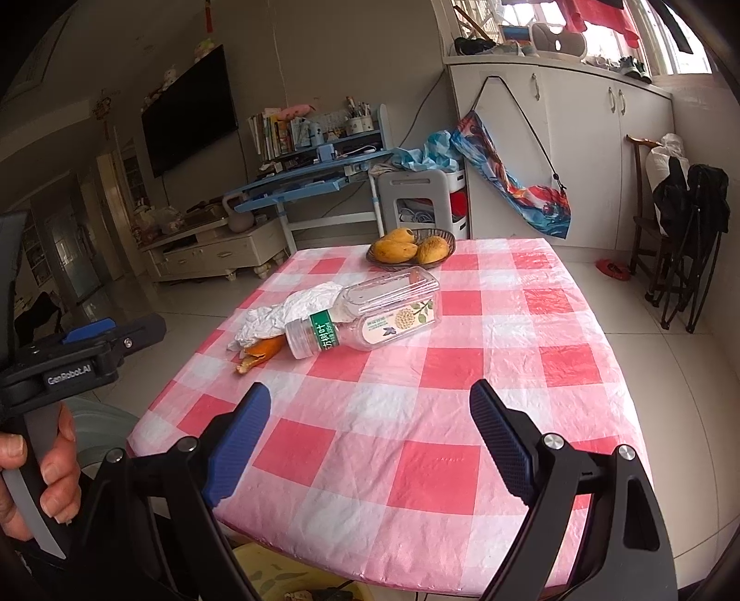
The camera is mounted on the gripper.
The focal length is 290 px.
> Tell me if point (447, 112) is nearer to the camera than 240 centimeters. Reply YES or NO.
YES.
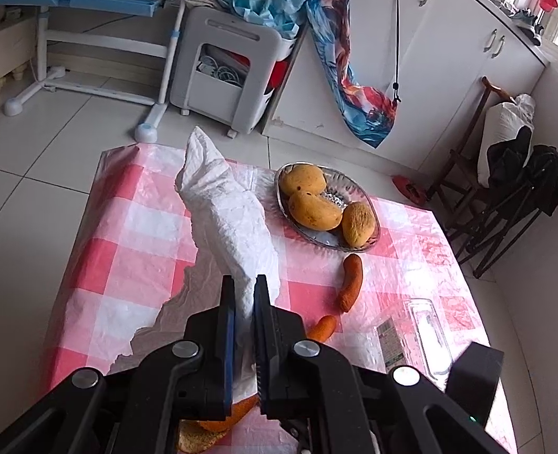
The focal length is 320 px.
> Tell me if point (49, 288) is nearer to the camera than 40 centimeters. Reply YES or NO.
NO.
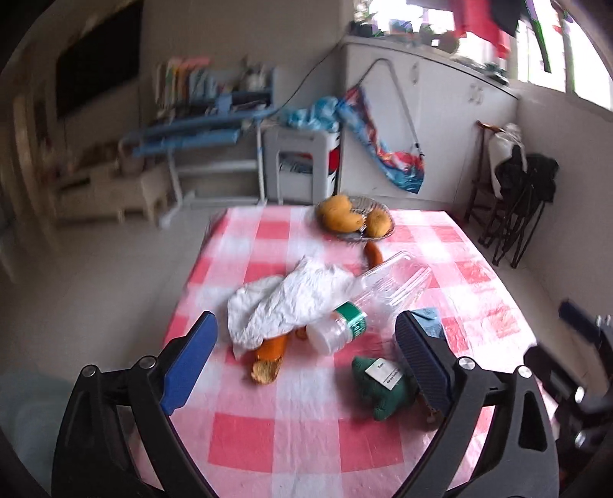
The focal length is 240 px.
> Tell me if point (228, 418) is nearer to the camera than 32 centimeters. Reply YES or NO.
YES.
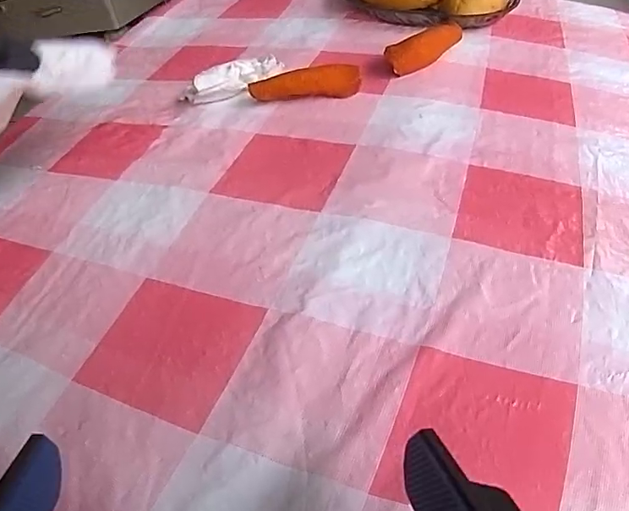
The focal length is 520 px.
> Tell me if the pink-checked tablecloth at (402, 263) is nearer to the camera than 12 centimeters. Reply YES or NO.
NO.
